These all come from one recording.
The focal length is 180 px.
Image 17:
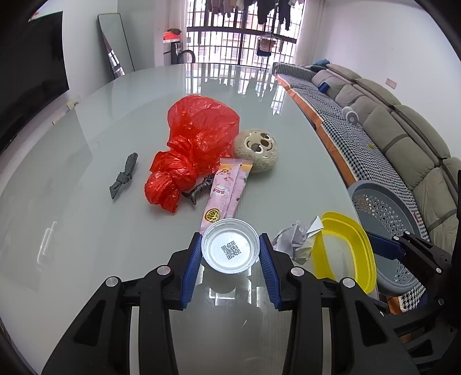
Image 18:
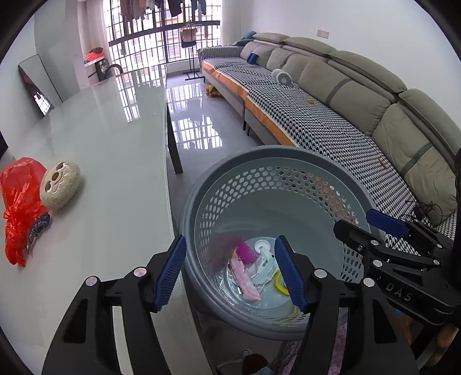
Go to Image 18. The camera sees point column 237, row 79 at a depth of 1.228 meters.
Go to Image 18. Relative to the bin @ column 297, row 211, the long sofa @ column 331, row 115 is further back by 0.598 meters.
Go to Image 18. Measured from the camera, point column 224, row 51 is 1.975 meters away.
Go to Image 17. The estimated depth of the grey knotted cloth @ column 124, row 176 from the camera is 0.200 meters.
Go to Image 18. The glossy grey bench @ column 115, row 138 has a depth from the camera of 0.248 meters.
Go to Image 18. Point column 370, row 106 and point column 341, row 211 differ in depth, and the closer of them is point column 341, row 211.
